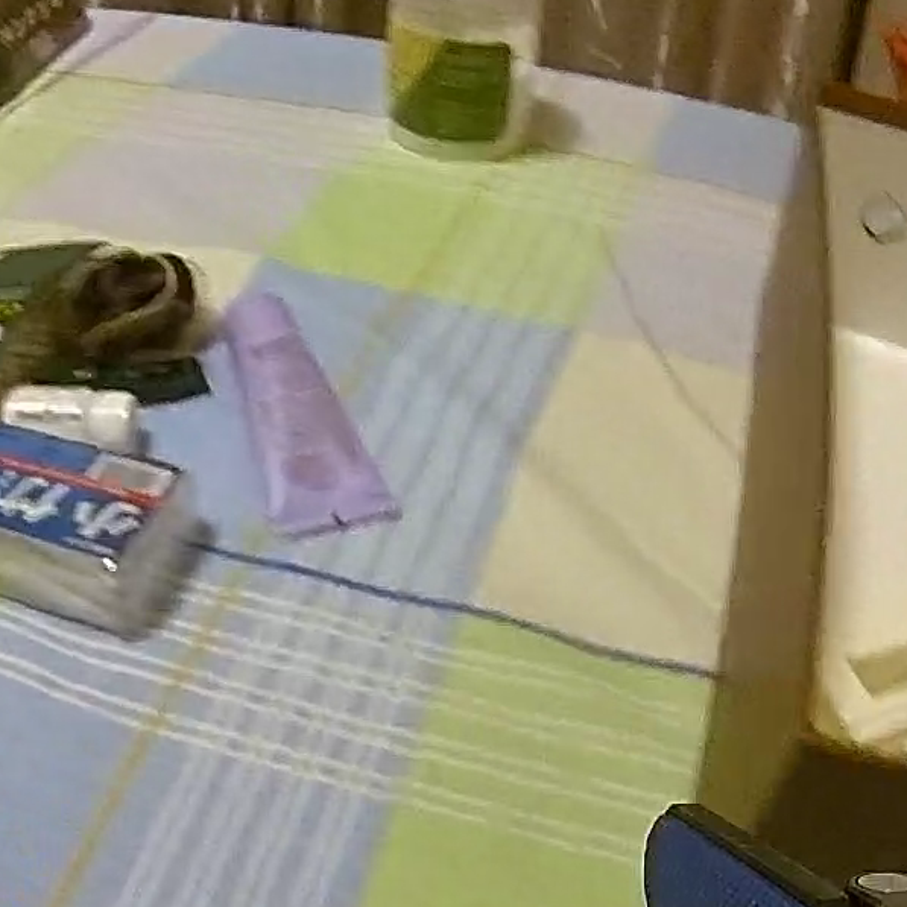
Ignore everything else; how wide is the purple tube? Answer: Around 3.5 centimeters across.
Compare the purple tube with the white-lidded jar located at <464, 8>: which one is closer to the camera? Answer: The purple tube is in front.
